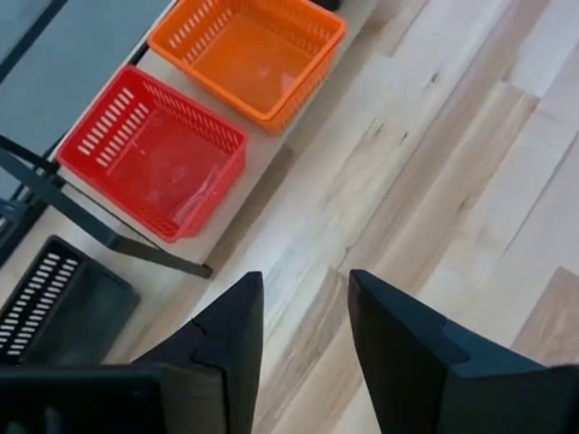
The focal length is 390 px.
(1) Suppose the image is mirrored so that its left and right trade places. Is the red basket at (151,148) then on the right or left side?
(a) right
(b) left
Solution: (a) right
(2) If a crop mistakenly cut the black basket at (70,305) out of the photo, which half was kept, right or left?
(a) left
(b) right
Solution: (b) right
